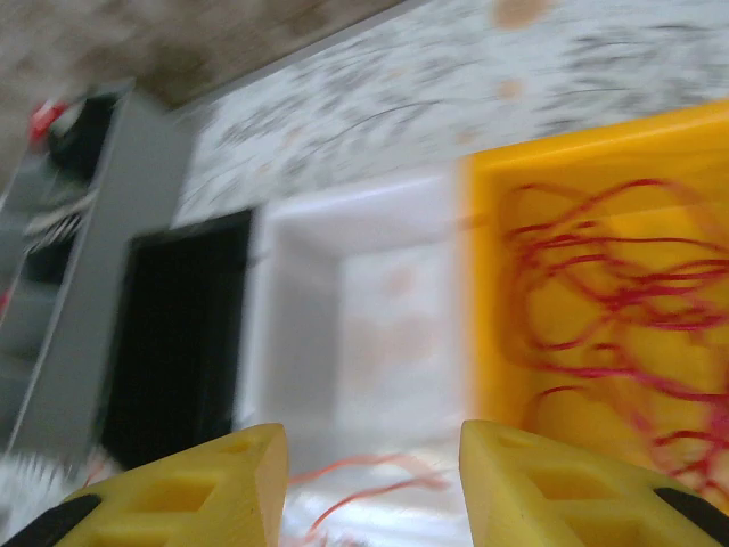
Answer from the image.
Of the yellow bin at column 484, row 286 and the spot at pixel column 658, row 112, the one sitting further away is the spot at pixel column 658, row 112.
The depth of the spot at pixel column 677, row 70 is 24.8 centimeters.
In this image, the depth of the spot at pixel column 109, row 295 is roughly 36.5 centimeters.
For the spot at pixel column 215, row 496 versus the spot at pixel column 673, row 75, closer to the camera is the spot at pixel column 215, row 496.
